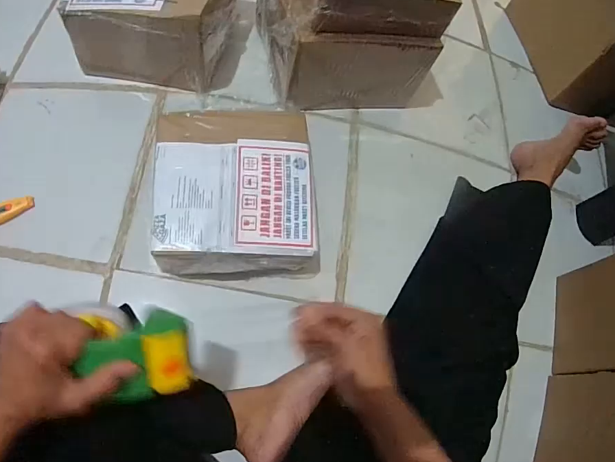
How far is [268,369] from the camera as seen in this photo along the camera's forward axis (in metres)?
0.543

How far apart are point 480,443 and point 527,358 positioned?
215 mm

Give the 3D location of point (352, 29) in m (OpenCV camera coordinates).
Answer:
(0.070, -0.270, 0.521)

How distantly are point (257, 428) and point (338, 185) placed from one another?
370 millimetres

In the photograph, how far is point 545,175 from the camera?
677mm

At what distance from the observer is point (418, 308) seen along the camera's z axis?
22.40 inches

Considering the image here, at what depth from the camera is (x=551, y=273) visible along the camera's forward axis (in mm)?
682

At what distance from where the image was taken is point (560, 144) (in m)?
0.666

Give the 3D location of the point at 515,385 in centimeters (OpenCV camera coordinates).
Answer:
(35.4, 23.1, 60.4)

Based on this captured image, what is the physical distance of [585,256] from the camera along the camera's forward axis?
70.9 centimetres

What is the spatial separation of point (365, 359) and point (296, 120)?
341 mm

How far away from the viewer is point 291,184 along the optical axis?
1.749ft

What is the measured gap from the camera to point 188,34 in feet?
1.732

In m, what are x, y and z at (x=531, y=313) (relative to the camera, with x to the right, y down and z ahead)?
(0.397, 0.123, 0.655)

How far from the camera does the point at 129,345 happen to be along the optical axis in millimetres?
304

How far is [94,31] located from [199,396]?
0.551m

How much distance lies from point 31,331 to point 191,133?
1.123 feet

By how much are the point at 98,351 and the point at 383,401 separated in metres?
0.249
